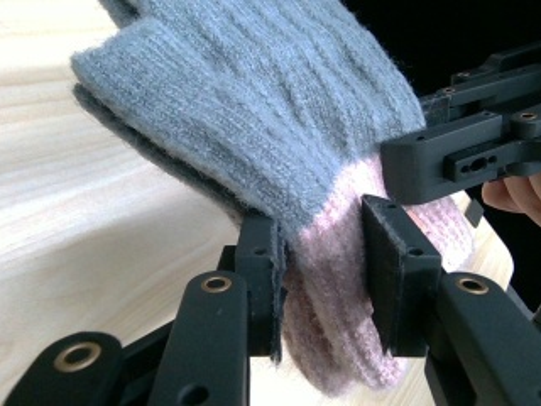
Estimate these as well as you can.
**Depth reading at the spot at pixel [105, 208]? Give it in inches.**
approx. 9 inches

**Depth reading at the spot at pixel [450, 190]? Give it in inches.**
approx. 5 inches

**Depth reading at the spot at pixel [354, 190]? Give it in inches.**
approx. 4 inches

**Depth reading at the spot at pixel [347, 234]? Give it in inches.**
approx. 4 inches

**Depth reading at the spot at pixel [169, 239]? Give it in inches.**
approx. 9 inches

**Depth reading at the spot at pixel [274, 257]? Give it in inches.**
approx. 3 inches

**how far is it the spot at pixel [105, 208] to the spot at pixel [347, 234]
Give it in inches.**
approx. 7 inches

